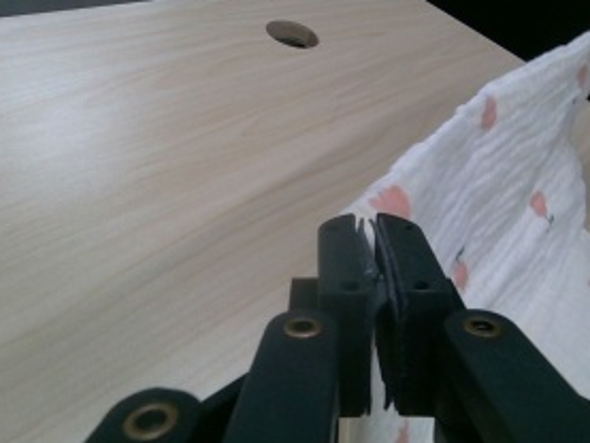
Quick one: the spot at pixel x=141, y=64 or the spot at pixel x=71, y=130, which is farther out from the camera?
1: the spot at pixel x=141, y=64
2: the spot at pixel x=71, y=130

1

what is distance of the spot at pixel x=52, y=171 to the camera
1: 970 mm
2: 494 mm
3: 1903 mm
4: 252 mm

4

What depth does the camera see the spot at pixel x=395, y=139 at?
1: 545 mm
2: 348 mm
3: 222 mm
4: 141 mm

2

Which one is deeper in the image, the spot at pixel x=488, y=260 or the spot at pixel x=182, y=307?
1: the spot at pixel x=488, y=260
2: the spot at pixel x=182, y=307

1

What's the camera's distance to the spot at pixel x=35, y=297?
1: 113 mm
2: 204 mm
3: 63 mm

2

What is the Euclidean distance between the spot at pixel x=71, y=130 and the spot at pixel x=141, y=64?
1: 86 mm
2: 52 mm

1

